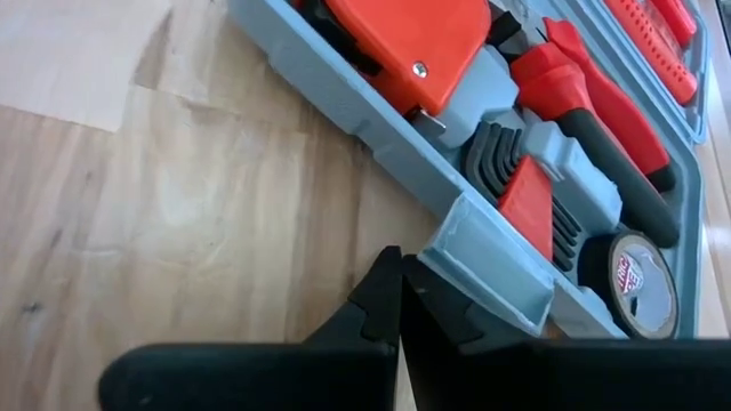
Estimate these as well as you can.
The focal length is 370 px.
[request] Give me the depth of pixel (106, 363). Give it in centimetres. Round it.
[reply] about 8 cm
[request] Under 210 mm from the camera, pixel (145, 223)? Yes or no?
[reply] yes
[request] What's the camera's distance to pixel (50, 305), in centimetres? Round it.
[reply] about 7 cm
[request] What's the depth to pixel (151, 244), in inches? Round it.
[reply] about 3 in
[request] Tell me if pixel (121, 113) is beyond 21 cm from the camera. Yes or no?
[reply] no
